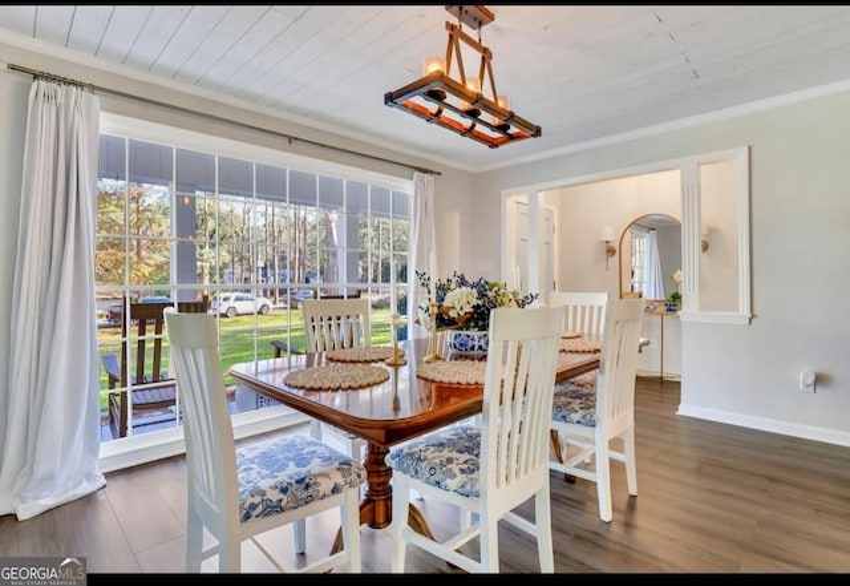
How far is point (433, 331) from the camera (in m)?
2.004
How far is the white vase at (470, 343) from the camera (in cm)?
213.3
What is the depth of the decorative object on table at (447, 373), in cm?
173.9
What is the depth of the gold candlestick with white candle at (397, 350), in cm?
195.3
